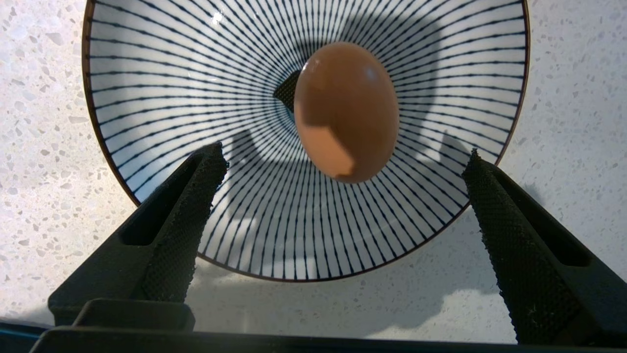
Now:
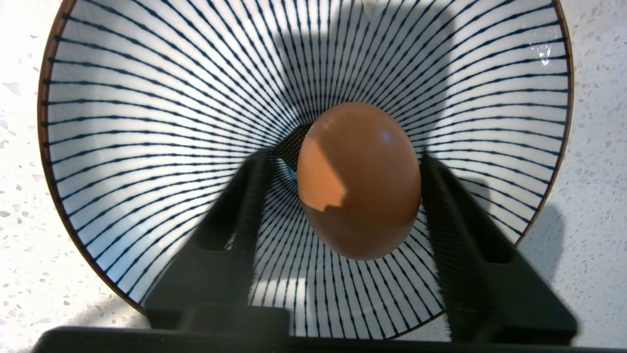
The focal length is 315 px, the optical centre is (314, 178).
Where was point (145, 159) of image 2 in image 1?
[165, 100]
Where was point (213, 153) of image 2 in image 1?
[222, 95]
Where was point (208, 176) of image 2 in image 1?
[218, 116]
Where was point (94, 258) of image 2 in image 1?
[123, 180]
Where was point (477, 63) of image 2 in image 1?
[450, 15]
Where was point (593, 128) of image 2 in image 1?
[561, 78]
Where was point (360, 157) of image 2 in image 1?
[345, 89]
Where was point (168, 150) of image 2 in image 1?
[183, 93]
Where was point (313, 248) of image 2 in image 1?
[310, 190]
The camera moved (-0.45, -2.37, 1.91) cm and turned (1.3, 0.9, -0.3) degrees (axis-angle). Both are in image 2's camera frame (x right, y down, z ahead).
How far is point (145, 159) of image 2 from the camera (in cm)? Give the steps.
Match in image 1: (165, 100)
Lens distortion: small
Corrected for the turn = (165, 100) rotated by (-1.3, -0.9, 0.3) degrees = (160, 106)
Parallax in y = 106 - 159 = -53 px
Pixels from centre = 106 - 178 = -72 px
Depth = (focal length · move down - pixels from centre · move ahead) / parallax = (315 · (-2.37) - (-72) · 1.91) / (-53) = (-746.55 - (-137.52)) / (-53) = -609.03 / (-53) = 11.5 cm
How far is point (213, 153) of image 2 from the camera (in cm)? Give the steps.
Match in image 1: (222, 95)
Lens distortion: small
Corrected for the turn = (222, 95) rotated by (-1.3, -0.9, 0.3) degrees = (218, 102)
Parallax in y = 102 - 153 = -51 px
Pixels from centre = 102 - 178 = -76 px
Depth = (focal length · move down - pixels from centre · move ahead) / parallax = (315 · (-2.37) - (-76) · 1.91) / (-51) = (-746.55 - (-145.16)) / (-51) = -601.39 / (-51) = 11.8 cm
